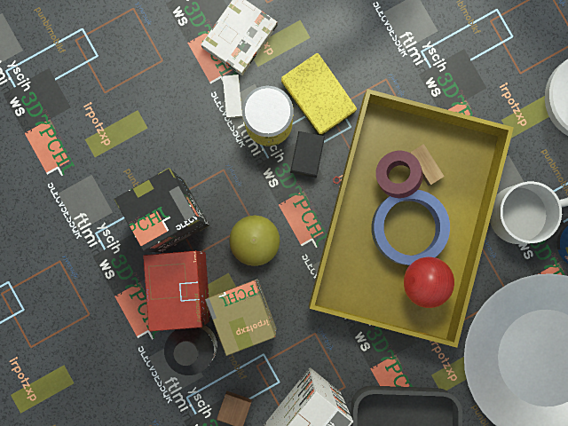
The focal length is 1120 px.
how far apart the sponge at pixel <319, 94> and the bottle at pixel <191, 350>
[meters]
0.39

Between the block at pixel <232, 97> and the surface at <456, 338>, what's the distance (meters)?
0.45

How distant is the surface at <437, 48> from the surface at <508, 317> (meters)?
0.38

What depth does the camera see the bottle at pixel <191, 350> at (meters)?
1.40

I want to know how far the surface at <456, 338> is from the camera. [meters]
1.47

